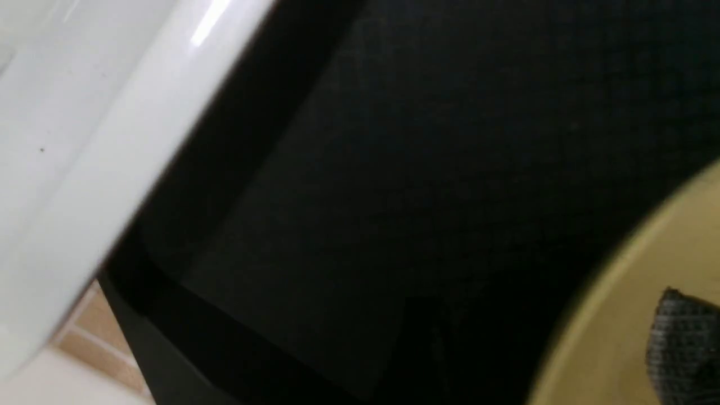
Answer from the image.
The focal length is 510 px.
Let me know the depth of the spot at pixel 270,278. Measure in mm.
198 millimetres

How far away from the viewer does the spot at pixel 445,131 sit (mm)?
195 millimetres

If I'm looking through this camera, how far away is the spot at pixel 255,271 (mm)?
197 millimetres

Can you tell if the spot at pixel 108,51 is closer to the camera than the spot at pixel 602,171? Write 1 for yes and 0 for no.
1

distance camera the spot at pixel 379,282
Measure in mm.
203 millimetres

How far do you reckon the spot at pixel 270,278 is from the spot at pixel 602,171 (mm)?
139 millimetres

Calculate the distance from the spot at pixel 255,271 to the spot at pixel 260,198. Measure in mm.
29 millimetres

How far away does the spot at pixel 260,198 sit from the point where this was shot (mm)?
192 millimetres

